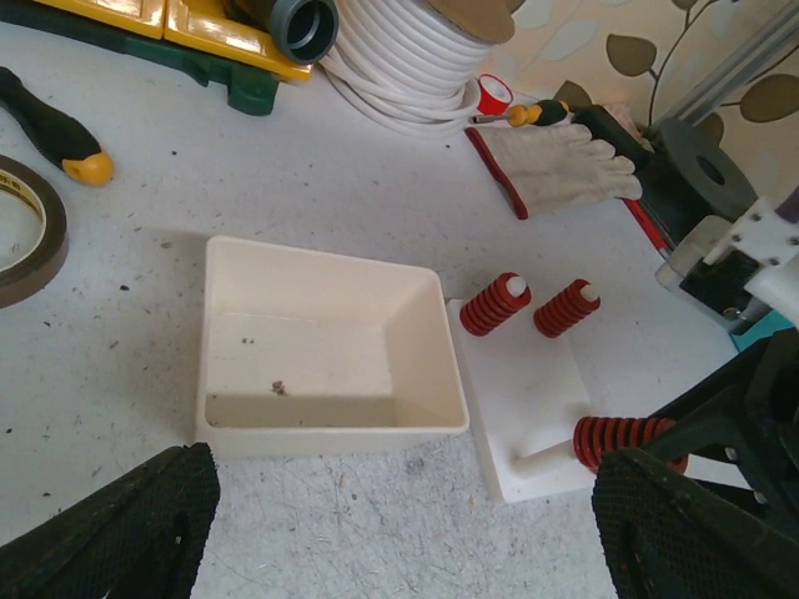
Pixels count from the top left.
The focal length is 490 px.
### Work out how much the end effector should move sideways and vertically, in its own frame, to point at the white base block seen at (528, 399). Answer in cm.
right 9.2 and down 16.1

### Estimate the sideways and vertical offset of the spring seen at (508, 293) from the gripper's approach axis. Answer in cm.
right 7.0 and down 7.4

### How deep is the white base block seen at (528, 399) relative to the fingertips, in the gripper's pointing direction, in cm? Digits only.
24.3

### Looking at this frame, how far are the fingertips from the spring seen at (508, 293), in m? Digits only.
0.273

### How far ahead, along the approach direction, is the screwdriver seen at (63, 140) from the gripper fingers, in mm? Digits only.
236

